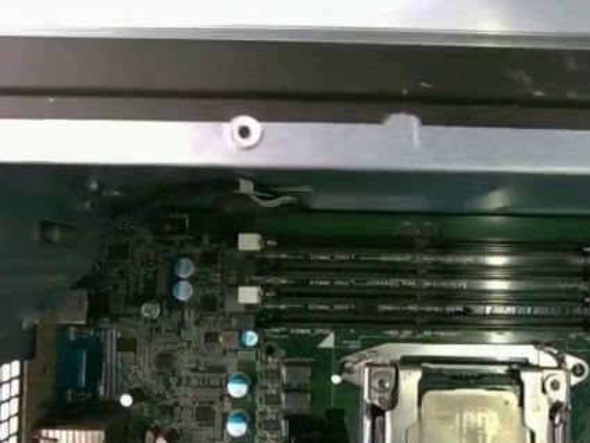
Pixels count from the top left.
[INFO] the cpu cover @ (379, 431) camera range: 218 millimetres
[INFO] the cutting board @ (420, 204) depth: not in the image
